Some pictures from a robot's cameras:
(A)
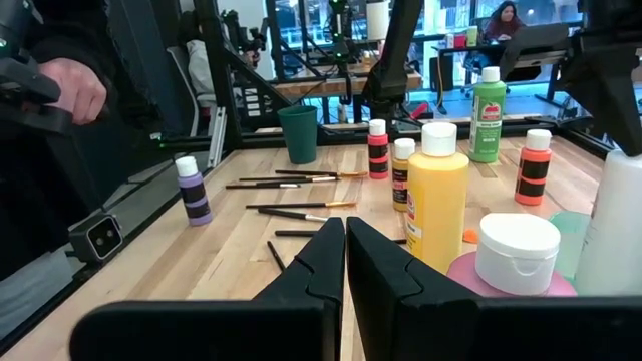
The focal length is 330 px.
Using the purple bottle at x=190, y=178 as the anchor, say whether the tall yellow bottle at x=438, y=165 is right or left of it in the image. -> Right
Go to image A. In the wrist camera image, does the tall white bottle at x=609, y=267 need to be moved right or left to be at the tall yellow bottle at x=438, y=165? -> Left
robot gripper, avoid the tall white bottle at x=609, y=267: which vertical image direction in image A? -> Up
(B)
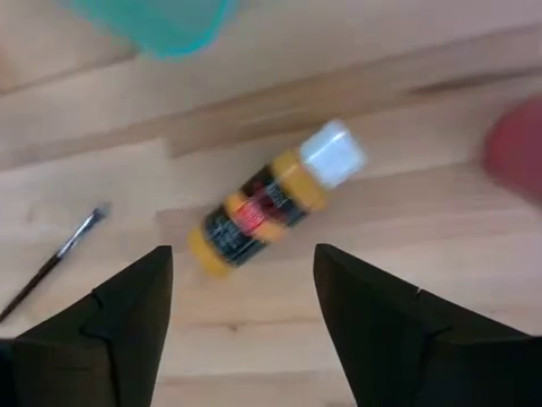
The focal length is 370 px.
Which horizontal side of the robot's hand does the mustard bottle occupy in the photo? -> Right
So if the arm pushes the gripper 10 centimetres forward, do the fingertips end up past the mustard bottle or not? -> Yes
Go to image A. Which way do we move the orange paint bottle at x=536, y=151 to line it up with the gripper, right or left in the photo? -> Left
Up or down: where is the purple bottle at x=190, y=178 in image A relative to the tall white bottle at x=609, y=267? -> Up
